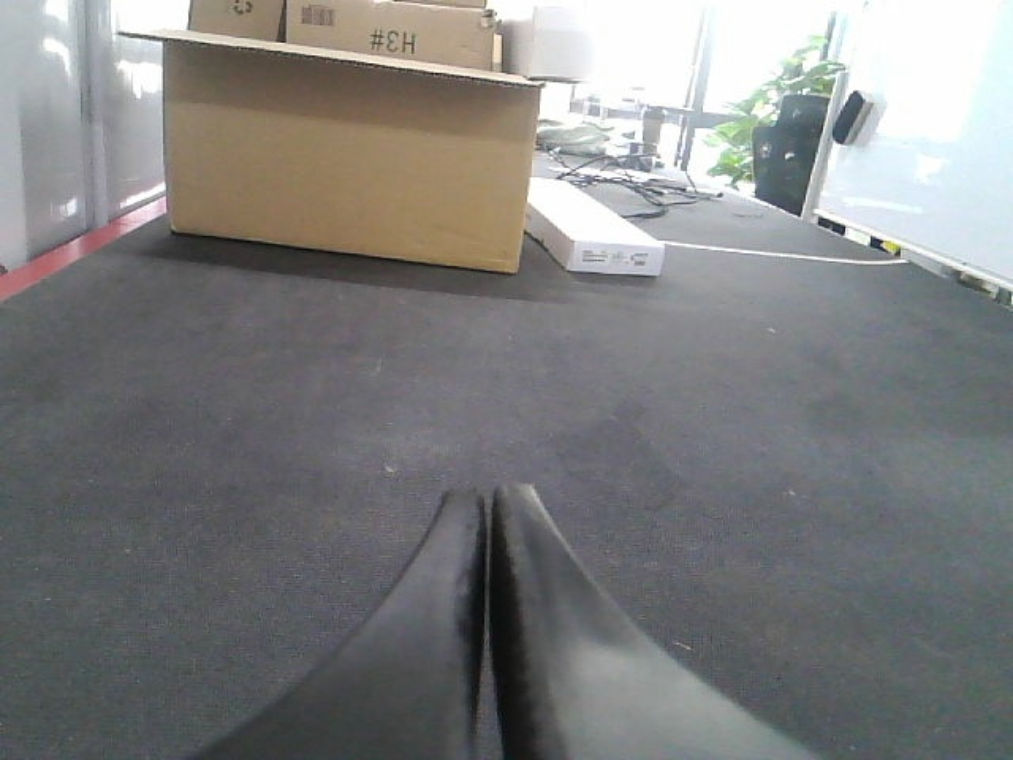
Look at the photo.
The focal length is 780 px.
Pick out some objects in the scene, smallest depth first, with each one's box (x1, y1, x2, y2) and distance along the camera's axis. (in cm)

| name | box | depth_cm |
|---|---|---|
| brown cardboard box | [286, 0, 495, 70] | 94.6 |
| brown cardboard box | [130, 32, 540, 272] | 95.7 |
| long white box | [525, 177, 665, 276] | 109.8 |
| whiteboard | [815, 0, 1013, 287] | 146.3 |
| black whiteboard eraser | [833, 90, 872, 144] | 169.6 |

